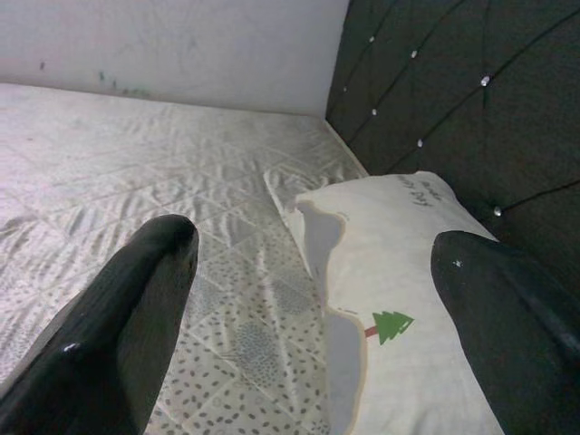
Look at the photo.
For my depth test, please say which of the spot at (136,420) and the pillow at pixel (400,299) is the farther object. The pillow at pixel (400,299) is more distant.
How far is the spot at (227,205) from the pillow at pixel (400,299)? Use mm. About 487 millimeters, straight-line.
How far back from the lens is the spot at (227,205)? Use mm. 828 millimeters.
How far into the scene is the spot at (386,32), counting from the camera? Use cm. It's 101.4 centimeters away.
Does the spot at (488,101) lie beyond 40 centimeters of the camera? Yep
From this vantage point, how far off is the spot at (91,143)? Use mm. Roughly 965 millimeters from the viewpoint.
